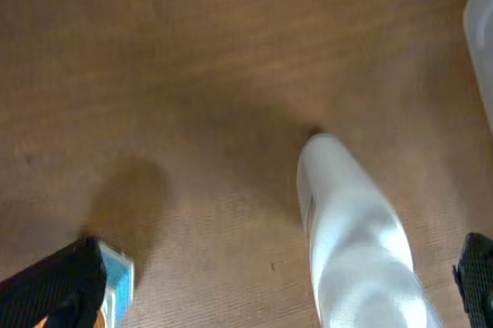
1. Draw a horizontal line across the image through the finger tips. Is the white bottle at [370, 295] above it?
no
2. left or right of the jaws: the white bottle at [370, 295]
right
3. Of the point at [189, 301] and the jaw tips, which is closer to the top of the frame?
the jaw tips
